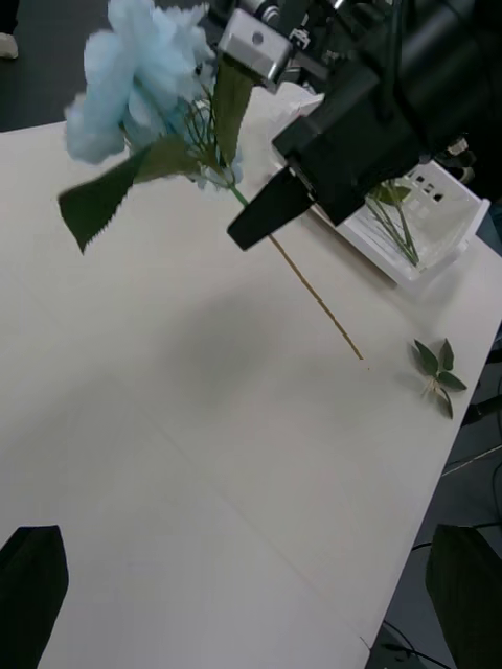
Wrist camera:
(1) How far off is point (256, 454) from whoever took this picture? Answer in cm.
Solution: ~44.1 centimeters
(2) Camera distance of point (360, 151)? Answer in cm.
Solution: ~23.5 centimeters
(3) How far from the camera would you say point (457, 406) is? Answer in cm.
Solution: ~61.2 centimeters
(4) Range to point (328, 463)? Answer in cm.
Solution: ~47.0 centimeters
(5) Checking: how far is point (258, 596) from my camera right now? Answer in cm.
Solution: ~36.7 centimeters
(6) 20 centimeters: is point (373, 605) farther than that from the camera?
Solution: yes
